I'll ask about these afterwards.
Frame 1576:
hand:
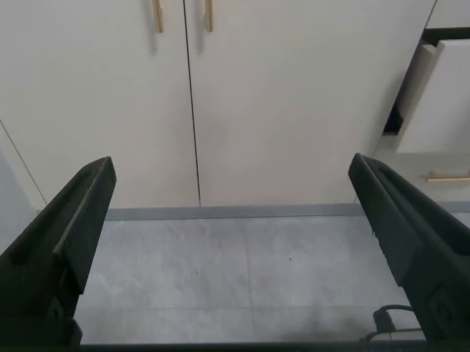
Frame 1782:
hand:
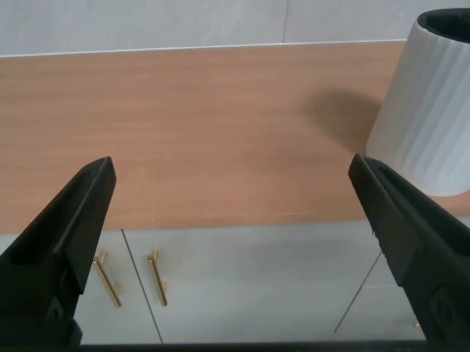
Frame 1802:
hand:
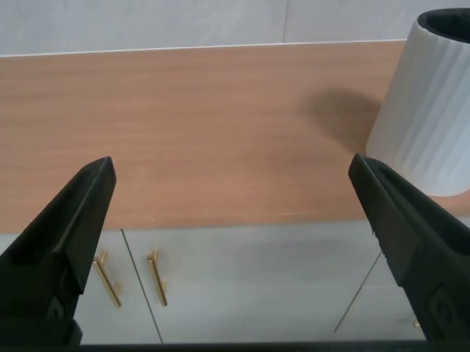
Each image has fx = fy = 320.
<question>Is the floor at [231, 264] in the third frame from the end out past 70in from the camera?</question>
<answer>Nope.</answer>
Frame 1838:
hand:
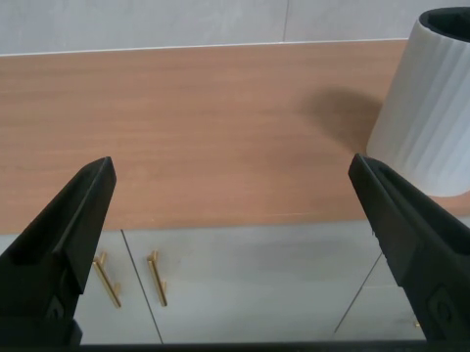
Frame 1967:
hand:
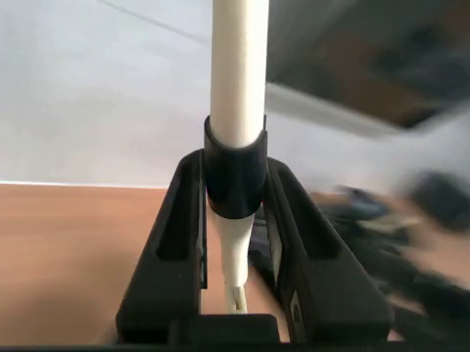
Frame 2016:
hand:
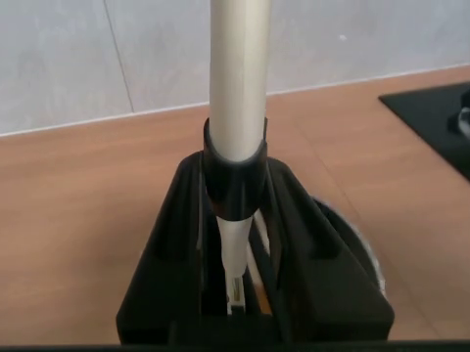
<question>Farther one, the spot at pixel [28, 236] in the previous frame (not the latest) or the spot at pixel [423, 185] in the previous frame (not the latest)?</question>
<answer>In terms of distance to the camera, between the spot at pixel [28, 236] in the previous frame (not the latest) and the spot at pixel [423, 185] in the previous frame (not the latest) the larger belongs to the spot at pixel [423, 185] in the previous frame (not the latest).</answer>
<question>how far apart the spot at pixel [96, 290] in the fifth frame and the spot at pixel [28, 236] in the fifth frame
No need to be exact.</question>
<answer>The distance of the spot at pixel [96, 290] in the fifth frame from the spot at pixel [28, 236] in the fifth frame is about 6in.</answer>
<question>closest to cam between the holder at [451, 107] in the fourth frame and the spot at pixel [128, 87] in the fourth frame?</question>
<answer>Looking at the holder at [451, 107] in the fourth frame and the spot at pixel [128, 87] in the fourth frame, the camera sits closer to the holder at [451, 107] in the fourth frame.</answer>
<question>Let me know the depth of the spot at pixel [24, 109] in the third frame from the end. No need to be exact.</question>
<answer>Relative to the camera, the spot at pixel [24, 109] in the third frame from the end sits at a depth of 23in.</answer>
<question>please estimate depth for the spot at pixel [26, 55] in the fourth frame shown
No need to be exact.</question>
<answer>Looking through the camera, the spot at pixel [26, 55] in the fourth frame shown is about 31in away.</answer>
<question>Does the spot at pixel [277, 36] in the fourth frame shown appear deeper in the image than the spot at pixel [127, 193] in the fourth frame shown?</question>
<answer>Yep.</answer>
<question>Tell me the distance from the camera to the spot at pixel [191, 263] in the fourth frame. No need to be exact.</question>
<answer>Along the camera's viewing axis, the spot at pixel [191, 263] in the fourth frame is 19in out.</answer>
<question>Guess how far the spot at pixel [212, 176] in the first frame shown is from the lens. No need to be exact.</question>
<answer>Seen from the camera, the spot at pixel [212, 176] in the first frame shown lies at a depth of 31in.</answer>
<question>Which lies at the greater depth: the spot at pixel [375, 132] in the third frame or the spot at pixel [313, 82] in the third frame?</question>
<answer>Seen from the camera, of the spot at pixel [375, 132] in the third frame and the spot at pixel [313, 82] in the third frame the further one is the spot at pixel [313, 82] in the third frame.</answer>
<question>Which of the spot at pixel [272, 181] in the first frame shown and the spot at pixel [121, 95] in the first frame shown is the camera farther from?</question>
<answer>Seen from the camera, of the spot at pixel [272, 181] in the first frame shown and the spot at pixel [121, 95] in the first frame shown the further one is the spot at pixel [272, 181] in the first frame shown.</answer>
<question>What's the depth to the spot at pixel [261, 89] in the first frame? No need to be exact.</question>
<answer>Seen from the camera, the spot at pixel [261, 89] in the first frame lies at a depth of 25in.</answer>
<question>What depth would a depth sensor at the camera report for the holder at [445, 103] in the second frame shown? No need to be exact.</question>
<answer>Looking through the camera, the holder at [445, 103] in the second frame shown is about 15in away.</answer>
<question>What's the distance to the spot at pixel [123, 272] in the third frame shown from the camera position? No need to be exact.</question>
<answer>In camera coordinates, the spot at pixel [123, 272] in the third frame shown has a depth of 19in.</answer>
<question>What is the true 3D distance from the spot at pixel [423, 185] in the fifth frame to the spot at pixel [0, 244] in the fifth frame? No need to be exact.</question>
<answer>The spot at pixel [423, 185] in the fifth frame and the spot at pixel [0, 244] in the fifth frame sit about 63in from each other.</answer>
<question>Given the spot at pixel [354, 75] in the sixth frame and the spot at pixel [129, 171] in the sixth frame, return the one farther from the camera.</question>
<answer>Between the spot at pixel [129, 171] in the sixth frame and the spot at pixel [354, 75] in the sixth frame, the one that lies farther from the camera is the spot at pixel [354, 75] in the sixth frame.</answer>
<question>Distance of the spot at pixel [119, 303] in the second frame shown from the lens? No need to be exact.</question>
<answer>Measured from the camera, the spot at pixel [119, 303] in the second frame shown is 21in away.</answer>
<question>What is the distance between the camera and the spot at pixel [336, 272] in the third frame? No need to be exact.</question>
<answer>The spot at pixel [336, 272] in the third frame has a depth from the camera of 22in.</answer>
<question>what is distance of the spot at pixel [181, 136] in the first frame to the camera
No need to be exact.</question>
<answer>Seen from the camera, the spot at pixel [181, 136] in the first frame lies at a depth of 27in.</answer>
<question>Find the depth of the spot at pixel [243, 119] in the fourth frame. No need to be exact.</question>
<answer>The camera is separated from the spot at pixel [243, 119] in the fourth frame by 23in.</answer>
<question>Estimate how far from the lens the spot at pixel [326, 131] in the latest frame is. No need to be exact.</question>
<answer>The spot at pixel [326, 131] in the latest frame sits 25in from the camera.</answer>
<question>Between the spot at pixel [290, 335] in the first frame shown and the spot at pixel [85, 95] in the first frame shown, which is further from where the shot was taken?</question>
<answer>Of the two, the spot at pixel [85, 95] in the first frame shown and the spot at pixel [290, 335] in the first frame shown, the farther is the spot at pixel [290, 335] in the first frame shown.</answer>
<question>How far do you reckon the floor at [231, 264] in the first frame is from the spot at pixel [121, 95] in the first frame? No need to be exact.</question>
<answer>Going straight from the floor at [231, 264] in the first frame to the spot at pixel [121, 95] in the first frame covers 21in.</answer>
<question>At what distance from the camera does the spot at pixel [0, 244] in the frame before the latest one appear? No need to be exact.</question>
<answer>From the look of it, the spot at pixel [0, 244] in the frame before the latest one is 20in from the camera.</answer>
